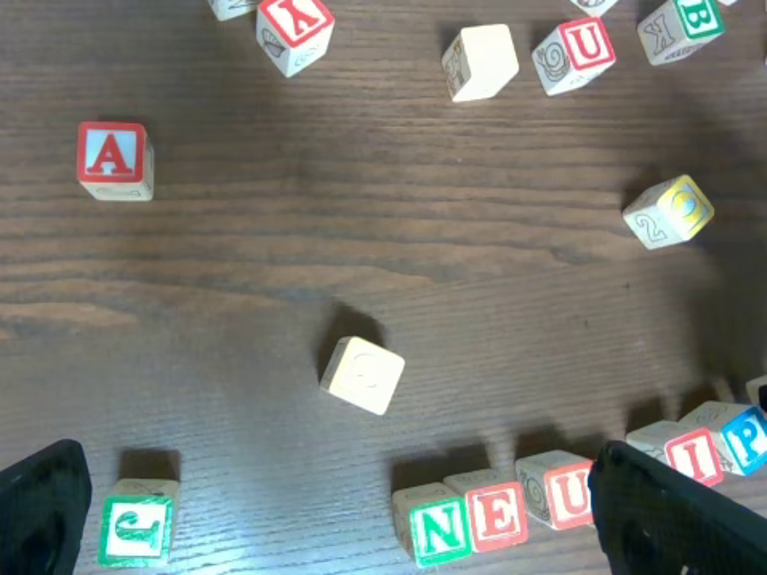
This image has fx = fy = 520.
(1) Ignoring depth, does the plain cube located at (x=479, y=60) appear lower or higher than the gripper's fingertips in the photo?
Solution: higher
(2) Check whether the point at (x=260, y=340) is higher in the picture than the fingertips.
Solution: yes
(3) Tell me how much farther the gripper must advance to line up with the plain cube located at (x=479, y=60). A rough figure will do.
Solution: about 24cm
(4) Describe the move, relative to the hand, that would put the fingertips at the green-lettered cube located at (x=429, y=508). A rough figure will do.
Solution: right by 5cm, then down by 13cm, then forward by 11cm
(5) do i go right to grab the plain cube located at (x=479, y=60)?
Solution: yes
